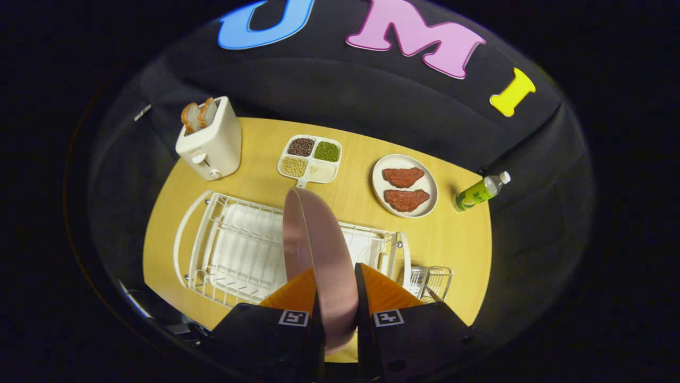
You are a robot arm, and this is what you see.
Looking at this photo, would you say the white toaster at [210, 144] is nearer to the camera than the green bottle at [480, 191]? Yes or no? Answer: Yes
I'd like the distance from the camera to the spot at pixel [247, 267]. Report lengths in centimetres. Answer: 30.0 centimetres
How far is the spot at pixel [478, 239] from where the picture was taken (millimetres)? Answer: 438 millimetres
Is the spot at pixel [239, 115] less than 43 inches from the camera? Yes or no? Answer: Yes
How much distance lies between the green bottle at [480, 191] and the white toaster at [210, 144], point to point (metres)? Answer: 0.656 metres
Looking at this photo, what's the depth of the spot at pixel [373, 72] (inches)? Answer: 13.8 inches
